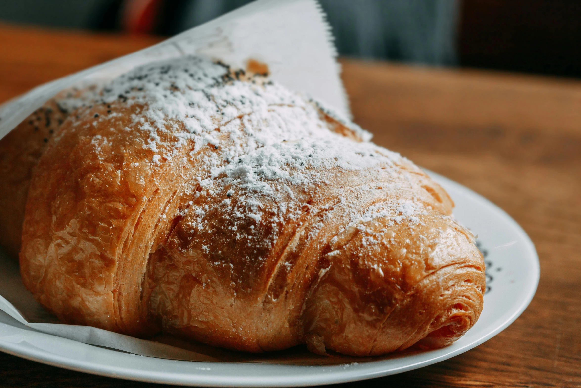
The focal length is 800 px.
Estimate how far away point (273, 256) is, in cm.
20.0
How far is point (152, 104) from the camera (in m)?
0.224
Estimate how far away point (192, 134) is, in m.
0.219
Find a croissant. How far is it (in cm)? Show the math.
Location: (242, 220)
Endpoints: (33, 175), (483, 273)
Size in the image = √((483 - 33)² + (273 - 175)²) = 461 px
True size ≈ 12.0 cm
Distance = focal length × true size / size in the image = 800 × 12.0 / 461 = 20.8 cm
